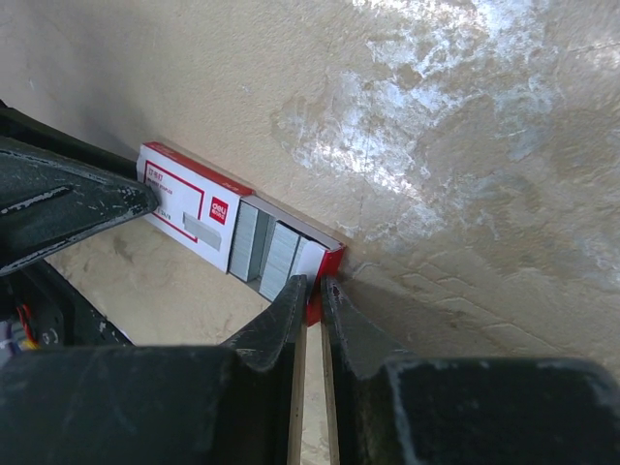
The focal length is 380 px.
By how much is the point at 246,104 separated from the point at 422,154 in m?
0.08

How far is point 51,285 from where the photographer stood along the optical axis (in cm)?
31.2

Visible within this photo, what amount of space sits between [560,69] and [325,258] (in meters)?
0.09

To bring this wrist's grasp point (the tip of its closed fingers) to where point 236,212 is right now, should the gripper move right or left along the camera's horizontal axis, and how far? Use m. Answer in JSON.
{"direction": "left", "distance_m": 0.033}

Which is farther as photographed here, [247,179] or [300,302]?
[247,179]

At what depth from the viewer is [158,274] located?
0.23m

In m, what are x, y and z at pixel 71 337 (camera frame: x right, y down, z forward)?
(-0.201, 0.081, 0.308)

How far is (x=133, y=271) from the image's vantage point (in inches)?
9.57

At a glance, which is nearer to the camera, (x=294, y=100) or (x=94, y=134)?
(x=294, y=100)

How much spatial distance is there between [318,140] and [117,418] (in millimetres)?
125

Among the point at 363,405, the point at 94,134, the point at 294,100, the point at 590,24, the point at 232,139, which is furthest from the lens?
the point at 94,134

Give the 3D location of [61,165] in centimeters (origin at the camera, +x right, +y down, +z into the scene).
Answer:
(-10.8, -3.1, 15.9)

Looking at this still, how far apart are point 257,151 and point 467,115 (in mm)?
85

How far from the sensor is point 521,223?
111 mm

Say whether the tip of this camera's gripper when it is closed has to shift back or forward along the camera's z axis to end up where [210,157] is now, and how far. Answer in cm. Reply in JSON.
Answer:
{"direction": "forward", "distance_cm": 2.8}

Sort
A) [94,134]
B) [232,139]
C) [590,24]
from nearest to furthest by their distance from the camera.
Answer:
[590,24]
[232,139]
[94,134]

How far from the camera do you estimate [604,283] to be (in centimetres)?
10.3

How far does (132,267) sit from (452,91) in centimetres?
21.4

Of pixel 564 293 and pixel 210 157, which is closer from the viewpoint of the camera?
pixel 564 293

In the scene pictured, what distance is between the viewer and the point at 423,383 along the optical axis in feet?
0.10

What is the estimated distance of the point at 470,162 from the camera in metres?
0.12

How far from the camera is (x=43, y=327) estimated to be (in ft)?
1.07

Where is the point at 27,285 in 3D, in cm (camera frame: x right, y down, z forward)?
(-24.9, 4.0, 32.3)

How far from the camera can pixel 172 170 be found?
0.18m

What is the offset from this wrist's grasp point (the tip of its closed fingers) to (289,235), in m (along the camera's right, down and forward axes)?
(-0.010, -0.019, 0.000)

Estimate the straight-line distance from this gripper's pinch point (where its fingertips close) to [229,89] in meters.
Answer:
0.09

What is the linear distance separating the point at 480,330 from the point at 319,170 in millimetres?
80
